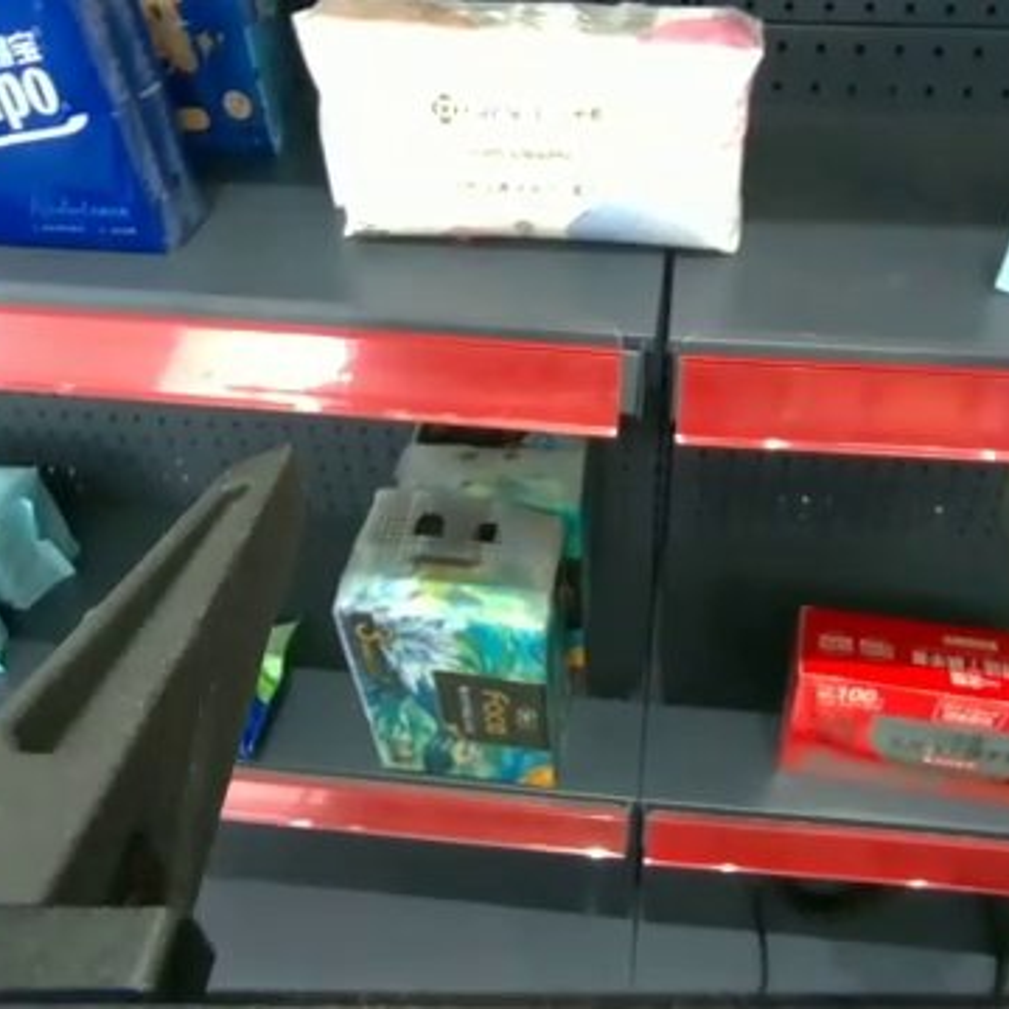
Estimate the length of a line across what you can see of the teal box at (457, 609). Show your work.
Actual size ≈ 20.2 cm
Edges: (437, 771), (472, 496)
Size in pixels = √((472 − 437)² + (771 − 496)²) = 277 px
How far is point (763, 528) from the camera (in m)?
0.772
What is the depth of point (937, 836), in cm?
66.1
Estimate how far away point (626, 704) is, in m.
0.738
